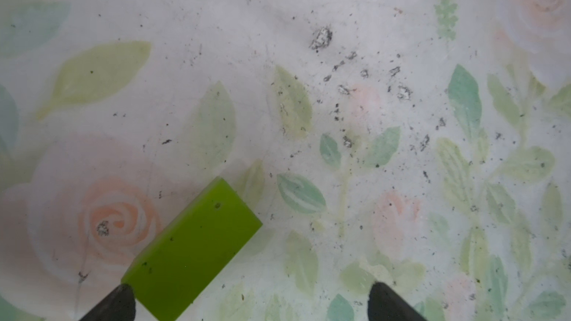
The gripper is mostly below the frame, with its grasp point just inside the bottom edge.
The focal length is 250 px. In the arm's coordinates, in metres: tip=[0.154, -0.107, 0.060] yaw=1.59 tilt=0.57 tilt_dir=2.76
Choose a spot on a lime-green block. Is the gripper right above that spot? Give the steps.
Lime-green block: pixel (193, 251)
Where the gripper would land: (229, 256)
Error right in the picture: about -0.021 m
Error up in the picture: about 0.012 m
Picture right, in the arm's axes = (cos(yaw), sin(yaw)) = (cos(1.59), sin(1.59)) = (-0.019, 1.000)
Picture up, in the arm's axes = (-sin(yaw), cos(yaw)) = (-1.000, -0.019)
Move = error right * picture right + error up * picture up = -0.021 * (-0.019, 1.000) + 0.012 * (-1.000, -0.019) = (-0.012, -0.021) m
New position = tip + move = (0.154, -0.107) + (-0.012, -0.021) = (0.142, -0.128) m
Length of the move = sqrt((-0.012)^2 + (-0.021)^2) = 0.024 m
Lined up (within 0.02 m)? 0.024 >= 0.02, so no
